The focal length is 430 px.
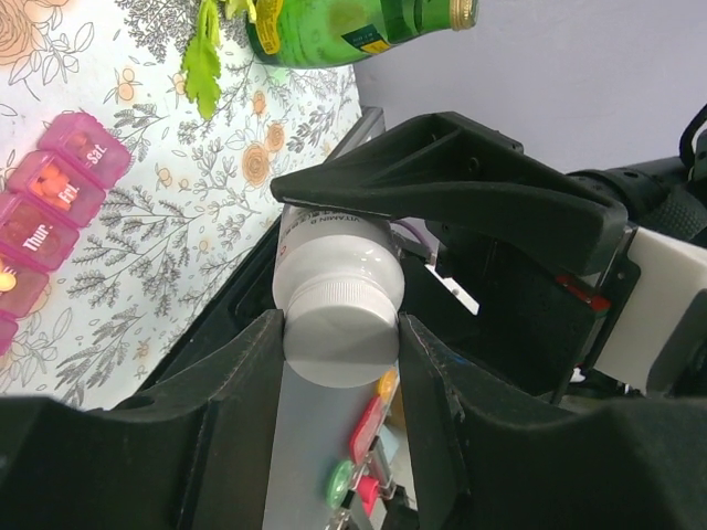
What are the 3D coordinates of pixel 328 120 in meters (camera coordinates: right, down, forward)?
(-0.019, -0.176, 0.513)

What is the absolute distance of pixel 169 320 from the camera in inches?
13.45

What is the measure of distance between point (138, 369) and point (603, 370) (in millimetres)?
300

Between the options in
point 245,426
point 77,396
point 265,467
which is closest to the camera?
point 245,426

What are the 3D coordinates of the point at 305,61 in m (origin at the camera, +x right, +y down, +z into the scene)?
(-0.033, -0.177, 0.367)

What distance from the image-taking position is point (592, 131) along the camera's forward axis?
0.529m

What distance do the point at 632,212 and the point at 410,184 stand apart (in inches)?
3.63

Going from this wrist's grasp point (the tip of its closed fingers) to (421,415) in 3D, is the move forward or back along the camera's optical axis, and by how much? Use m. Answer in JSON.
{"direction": "back", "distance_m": 0.046}

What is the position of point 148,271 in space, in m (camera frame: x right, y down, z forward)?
(-0.144, 0.001, 0.317)

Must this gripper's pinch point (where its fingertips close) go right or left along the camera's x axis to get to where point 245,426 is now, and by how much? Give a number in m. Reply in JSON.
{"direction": "left", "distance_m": 0.020}

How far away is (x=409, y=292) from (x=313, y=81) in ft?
1.136

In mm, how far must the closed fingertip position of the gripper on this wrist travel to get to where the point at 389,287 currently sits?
21

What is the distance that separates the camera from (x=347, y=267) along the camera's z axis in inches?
5.89

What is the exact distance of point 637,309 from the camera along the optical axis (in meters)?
0.142

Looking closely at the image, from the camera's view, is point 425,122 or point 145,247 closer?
point 425,122

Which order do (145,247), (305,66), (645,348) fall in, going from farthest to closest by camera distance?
(305,66)
(145,247)
(645,348)

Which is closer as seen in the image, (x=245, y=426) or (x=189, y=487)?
(x=189, y=487)

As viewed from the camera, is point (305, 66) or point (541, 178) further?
point (305, 66)

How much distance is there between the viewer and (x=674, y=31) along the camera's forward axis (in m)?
0.430

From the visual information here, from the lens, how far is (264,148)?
0.415 m

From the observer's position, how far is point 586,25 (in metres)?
0.457

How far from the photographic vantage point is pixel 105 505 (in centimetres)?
4.6

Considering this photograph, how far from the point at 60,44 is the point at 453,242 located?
0.794 feet

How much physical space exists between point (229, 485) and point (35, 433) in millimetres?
53

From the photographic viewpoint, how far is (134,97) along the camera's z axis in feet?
0.935

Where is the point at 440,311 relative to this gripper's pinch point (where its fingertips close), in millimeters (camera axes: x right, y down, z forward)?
(45, 2, 48)

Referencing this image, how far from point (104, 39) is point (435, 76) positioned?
0.417 m
